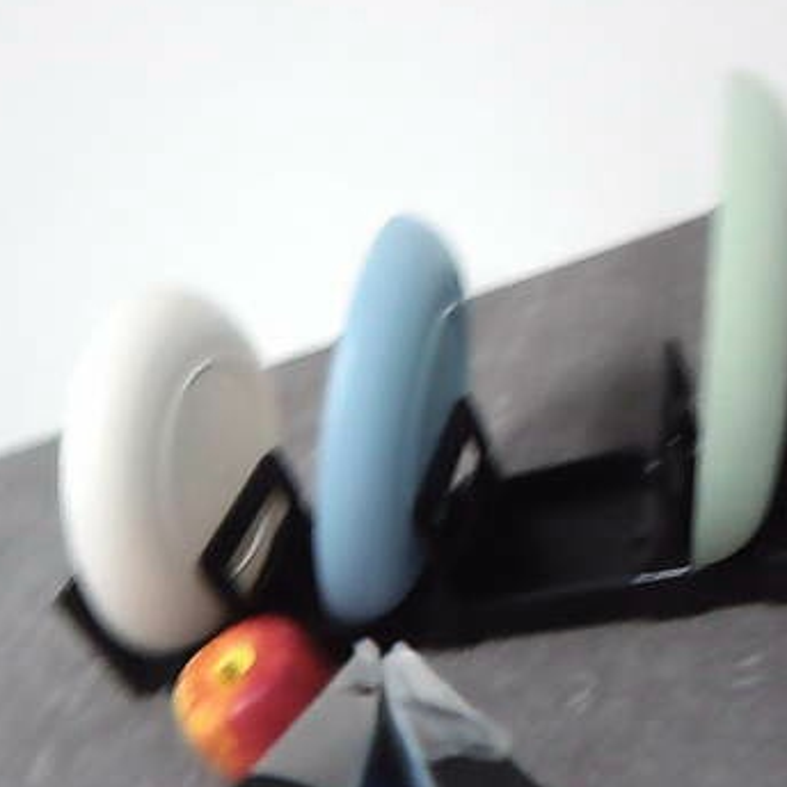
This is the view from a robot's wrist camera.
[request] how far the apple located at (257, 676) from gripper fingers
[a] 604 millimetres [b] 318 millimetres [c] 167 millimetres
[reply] b
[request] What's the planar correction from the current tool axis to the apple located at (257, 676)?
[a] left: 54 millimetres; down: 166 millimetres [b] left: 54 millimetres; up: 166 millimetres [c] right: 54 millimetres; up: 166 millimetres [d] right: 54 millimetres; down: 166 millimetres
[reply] a
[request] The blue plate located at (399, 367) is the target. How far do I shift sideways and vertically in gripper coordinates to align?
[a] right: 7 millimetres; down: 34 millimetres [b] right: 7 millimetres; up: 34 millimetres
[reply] a
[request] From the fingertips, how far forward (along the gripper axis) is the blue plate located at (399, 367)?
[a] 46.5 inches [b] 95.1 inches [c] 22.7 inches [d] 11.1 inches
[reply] d
